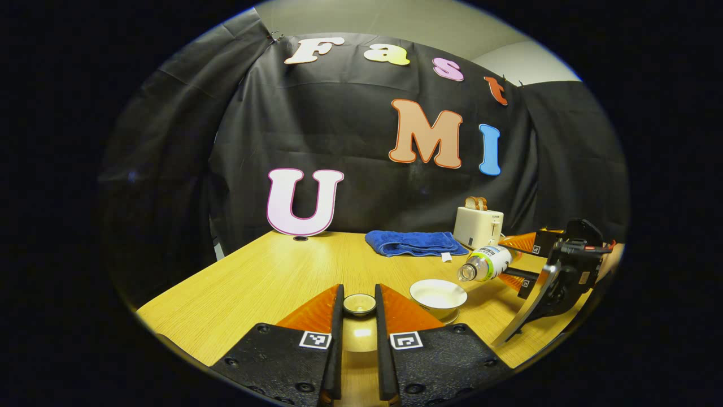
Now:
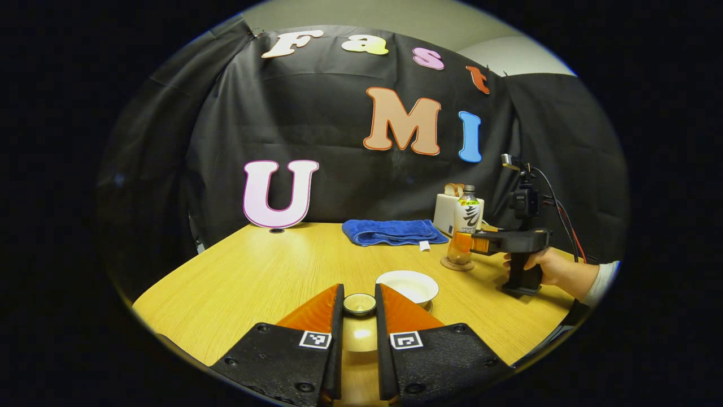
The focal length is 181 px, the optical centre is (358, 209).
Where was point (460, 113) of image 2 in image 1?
[480, 126]
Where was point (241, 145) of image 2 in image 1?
[266, 152]
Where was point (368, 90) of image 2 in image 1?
[393, 102]
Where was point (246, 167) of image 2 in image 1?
[271, 174]
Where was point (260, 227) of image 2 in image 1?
[283, 234]
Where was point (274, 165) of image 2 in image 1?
[299, 173]
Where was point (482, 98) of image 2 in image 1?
[501, 110]
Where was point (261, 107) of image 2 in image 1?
[286, 115]
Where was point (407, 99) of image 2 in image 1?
[430, 111]
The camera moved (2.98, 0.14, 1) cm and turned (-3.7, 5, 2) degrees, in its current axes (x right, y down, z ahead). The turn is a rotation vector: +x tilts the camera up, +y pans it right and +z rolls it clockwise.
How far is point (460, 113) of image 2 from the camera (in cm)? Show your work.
Match in image 1: (480, 126)
Lens distortion: too large to triangulate
Estimated depth ≈ 69.0 cm
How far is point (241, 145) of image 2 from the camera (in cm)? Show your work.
Match in image 1: (266, 152)
Lens distortion: too large to triangulate
Estimated depth ≈ 57.2 cm
